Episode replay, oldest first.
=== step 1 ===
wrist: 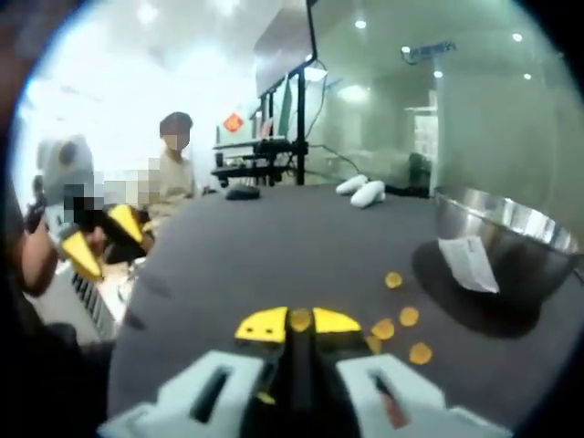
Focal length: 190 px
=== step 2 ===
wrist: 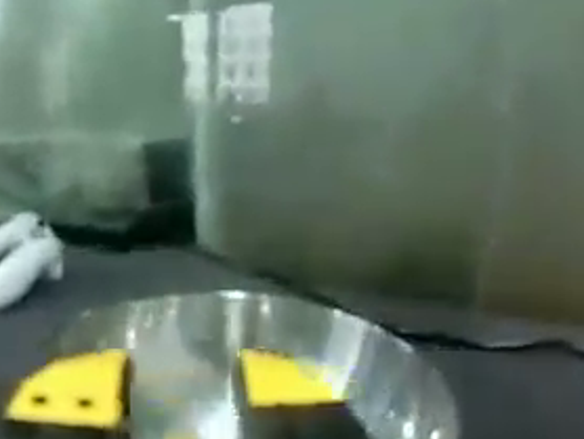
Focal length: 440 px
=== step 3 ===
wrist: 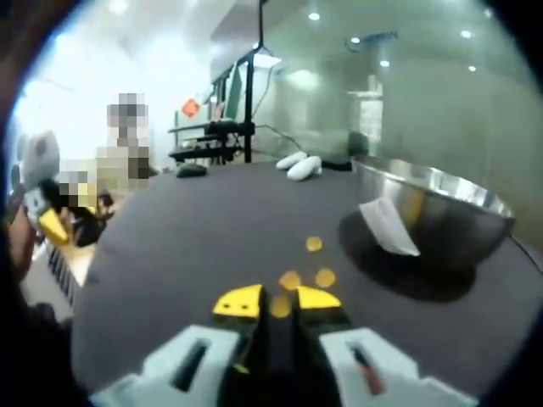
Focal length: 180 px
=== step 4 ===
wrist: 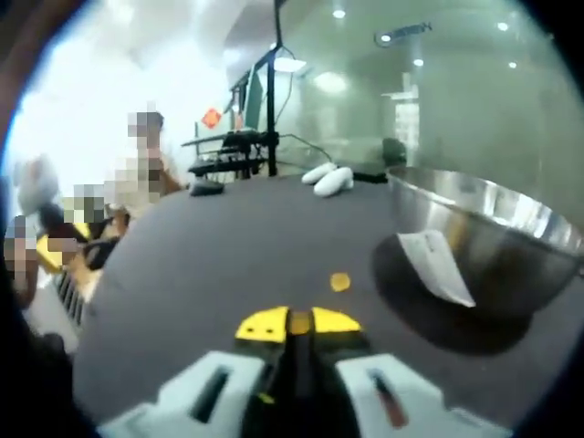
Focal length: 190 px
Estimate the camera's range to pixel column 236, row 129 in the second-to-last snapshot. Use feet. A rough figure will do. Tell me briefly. Somewhere near 2 ft.
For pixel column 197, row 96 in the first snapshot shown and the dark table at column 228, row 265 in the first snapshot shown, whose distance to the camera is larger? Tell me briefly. pixel column 197, row 96 in the first snapshot shown
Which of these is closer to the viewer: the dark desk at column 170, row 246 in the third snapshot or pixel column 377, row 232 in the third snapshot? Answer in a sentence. It looks like pixel column 377, row 232 in the third snapshot is nearer.
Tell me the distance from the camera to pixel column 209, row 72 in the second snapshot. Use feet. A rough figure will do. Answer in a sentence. The depth is 2 ft.
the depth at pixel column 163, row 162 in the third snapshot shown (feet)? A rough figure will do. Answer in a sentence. I'd say 10 ft.
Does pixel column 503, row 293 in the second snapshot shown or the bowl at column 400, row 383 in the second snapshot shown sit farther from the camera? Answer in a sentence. Pixel column 503, row 293 in the second snapshot shown is the farther one.
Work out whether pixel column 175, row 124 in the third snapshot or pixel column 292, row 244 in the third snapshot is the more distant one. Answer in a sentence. That's pixel column 175, row 124 in the third snapshot.
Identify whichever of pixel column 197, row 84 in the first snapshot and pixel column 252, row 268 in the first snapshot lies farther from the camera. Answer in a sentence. It's pixel column 197, row 84 in the first snapshot.
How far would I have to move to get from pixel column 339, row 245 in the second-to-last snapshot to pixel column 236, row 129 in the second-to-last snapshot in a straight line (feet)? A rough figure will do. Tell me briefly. Estimated: 2 ft.
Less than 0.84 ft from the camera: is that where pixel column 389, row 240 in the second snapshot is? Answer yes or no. no
